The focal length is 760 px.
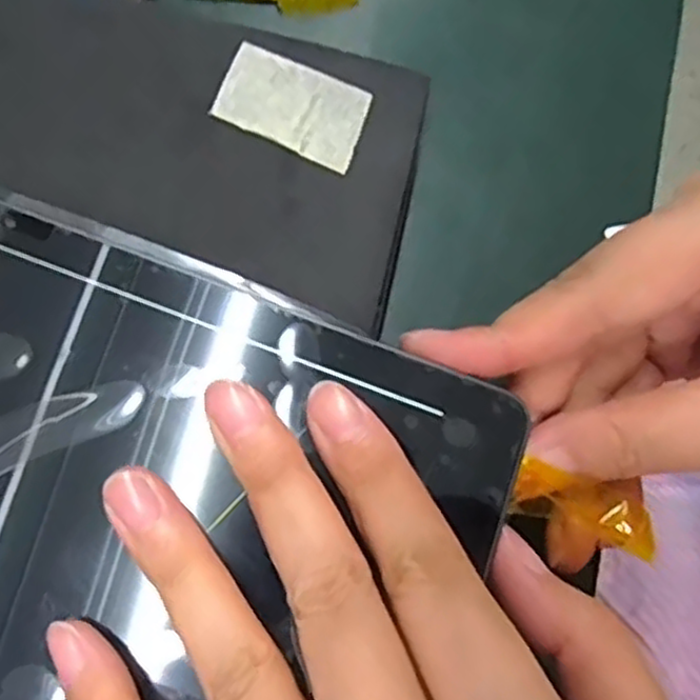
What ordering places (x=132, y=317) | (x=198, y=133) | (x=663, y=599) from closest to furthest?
(x=132, y=317) → (x=198, y=133) → (x=663, y=599)

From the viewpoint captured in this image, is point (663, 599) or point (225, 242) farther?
point (663, 599)

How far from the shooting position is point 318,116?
195 millimetres

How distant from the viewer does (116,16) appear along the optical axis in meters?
0.20

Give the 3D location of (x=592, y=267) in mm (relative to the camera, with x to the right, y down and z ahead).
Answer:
(54, -18, 170)

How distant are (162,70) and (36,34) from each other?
0.109ft

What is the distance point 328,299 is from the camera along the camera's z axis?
18.2 centimetres

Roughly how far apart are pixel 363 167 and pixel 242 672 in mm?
122

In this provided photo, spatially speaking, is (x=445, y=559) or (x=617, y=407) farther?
(x=617, y=407)

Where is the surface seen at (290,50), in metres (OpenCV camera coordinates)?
(-0.016, -0.079, 0.198)

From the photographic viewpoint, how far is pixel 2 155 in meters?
0.18

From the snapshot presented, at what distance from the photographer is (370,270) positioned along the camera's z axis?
0.608 ft

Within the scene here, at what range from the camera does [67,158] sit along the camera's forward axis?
0.18 metres

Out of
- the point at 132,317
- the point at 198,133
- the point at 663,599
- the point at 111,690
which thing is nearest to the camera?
the point at 111,690

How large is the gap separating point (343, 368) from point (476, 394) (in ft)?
0.10

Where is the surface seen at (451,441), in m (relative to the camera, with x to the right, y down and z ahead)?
(0.022, 0.020, 0.169)

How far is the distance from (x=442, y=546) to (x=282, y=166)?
10.2 cm

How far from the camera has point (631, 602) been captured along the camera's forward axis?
33.0 cm

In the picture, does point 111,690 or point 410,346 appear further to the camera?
point 410,346

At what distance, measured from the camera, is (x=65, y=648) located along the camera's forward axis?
14.1 cm

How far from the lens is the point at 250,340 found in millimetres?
170

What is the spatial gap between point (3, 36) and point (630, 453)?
0.18 meters

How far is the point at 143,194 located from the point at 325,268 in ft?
0.16
